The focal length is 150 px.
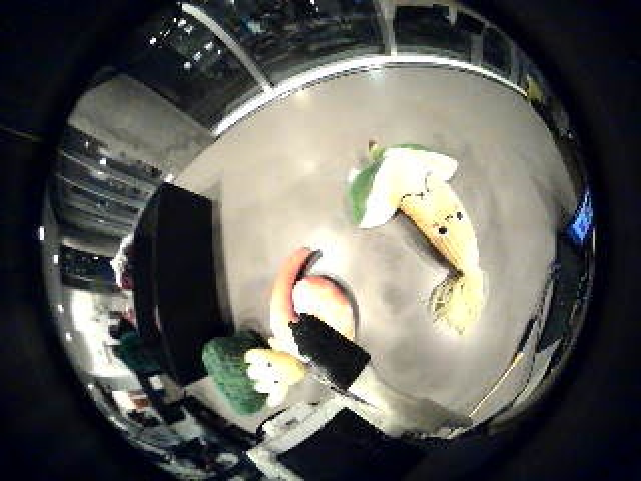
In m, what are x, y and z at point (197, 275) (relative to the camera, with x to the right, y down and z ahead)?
(-0.238, 0.075, 0.244)

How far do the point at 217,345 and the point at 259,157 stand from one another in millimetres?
368

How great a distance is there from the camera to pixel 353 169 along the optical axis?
223 mm

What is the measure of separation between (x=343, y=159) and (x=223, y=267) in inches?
12.36

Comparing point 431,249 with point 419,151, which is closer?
point 419,151

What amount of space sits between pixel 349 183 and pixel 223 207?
11.31 inches

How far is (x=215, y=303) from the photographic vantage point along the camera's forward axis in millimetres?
263

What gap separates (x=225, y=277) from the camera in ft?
0.909

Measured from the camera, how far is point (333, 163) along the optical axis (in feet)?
0.784

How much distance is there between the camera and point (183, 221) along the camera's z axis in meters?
0.240

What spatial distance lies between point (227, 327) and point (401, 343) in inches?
12.56

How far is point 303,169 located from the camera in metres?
0.257

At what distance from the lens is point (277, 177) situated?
0.274m

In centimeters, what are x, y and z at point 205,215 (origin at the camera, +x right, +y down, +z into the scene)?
(-26.5, -5.2, 30.5)

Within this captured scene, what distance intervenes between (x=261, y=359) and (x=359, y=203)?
258 millimetres

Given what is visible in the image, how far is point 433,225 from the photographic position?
138 millimetres

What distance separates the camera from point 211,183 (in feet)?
1.180

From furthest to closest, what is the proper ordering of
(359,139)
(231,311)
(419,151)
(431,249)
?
1. (231,311)
2. (359,139)
3. (431,249)
4. (419,151)

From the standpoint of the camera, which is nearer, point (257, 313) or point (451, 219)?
point (451, 219)

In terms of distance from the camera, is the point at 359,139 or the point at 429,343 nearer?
the point at 429,343

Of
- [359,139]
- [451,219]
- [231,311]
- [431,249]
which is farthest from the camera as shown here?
[231,311]

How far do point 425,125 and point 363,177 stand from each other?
189 millimetres

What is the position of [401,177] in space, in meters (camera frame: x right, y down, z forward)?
(0.092, -0.066, 0.146)
